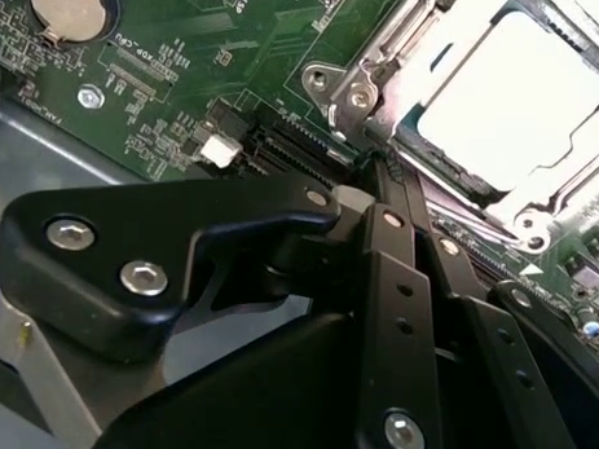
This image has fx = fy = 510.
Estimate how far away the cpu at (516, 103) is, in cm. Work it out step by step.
Physical size: about 4.3 cm
Opposite edges: (466, 167), (563, 44)
Size in the image = sqrt((563 - 466)^2 + (167 - 44)^2) = 157 px
Distance from the camera = focal length * physical size / size in the image = 510 * 4.3 / 157 = 14.0 cm
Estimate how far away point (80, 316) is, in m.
0.07
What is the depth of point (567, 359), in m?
0.10
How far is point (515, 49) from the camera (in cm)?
13.9
